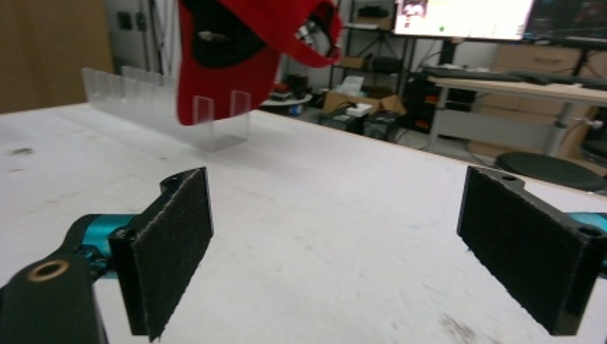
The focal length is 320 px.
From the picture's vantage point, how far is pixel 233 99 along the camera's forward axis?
39.0 cm

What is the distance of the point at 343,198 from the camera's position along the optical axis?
31.1 centimetres

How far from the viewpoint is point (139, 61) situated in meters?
2.074

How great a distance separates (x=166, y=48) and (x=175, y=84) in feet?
3.084

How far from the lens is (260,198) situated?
29.9cm

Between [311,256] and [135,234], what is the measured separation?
0.580 ft

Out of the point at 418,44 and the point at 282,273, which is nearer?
the point at 282,273

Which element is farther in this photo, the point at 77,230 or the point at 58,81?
the point at 58,81

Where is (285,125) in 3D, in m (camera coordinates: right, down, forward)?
(-0.030, -0.079, 0.527)

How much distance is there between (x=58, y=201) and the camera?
0.269m

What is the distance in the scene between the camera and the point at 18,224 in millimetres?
236

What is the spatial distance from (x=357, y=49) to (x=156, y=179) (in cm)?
336.0

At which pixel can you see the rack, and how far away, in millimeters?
(132,97), 453 millimeters

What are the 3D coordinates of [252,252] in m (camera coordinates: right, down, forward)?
(-0.037, 0.058, 0.228)

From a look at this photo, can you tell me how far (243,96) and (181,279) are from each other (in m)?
0.342

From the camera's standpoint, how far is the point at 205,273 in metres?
0.205

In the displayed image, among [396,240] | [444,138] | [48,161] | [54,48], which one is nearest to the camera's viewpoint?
[396,240]

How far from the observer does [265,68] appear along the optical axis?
1.289 feet

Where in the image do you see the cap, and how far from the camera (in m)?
(227, 57), 0.333 m
